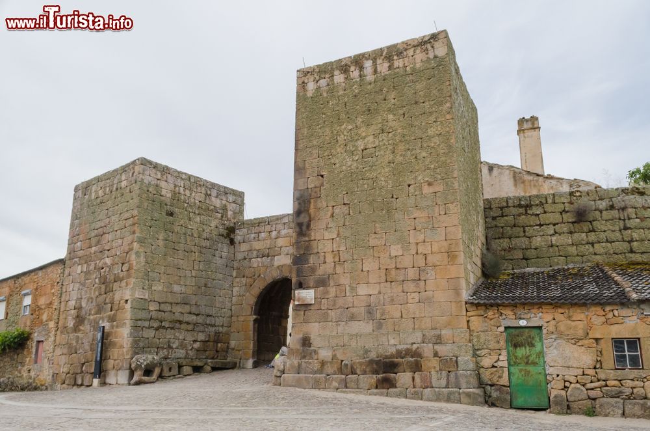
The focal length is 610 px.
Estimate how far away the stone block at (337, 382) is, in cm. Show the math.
Edges: (326, 382), (346, 382)
True span ≈ 34.9 cm
Apparent span = 346 − 326 = 20 px
Depth = focal length × true span / apparent span = 610 × 34.9 / 20 = 1064.5 cm
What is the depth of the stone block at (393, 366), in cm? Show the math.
Edges: (382, 366), (402, 366)
True span ≈ 35.5 cm
Apparent span = 402 − 382 = 20 px
Depth = focal length × true span / apparent span = 610 × 35.5 / 20 = 1082.8 cm
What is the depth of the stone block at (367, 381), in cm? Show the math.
Edges: (358, 382), (376, 382)
True span ≈ 31.7 cm
Apparent span = 376 − 358 = 18 px
Depth = focal length × true span / apparent span = 610 × 31.7 / 18 = 1074.3 cm
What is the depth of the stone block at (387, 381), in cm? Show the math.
Edges: (376, 381), (396, 381)
True span ≈ 33.1 cm
Apparent span = 396 − 376 = 20 px
Depth = focal length × true span / apparent span = 610 × 33.1 / 20 = 1009.5 cm
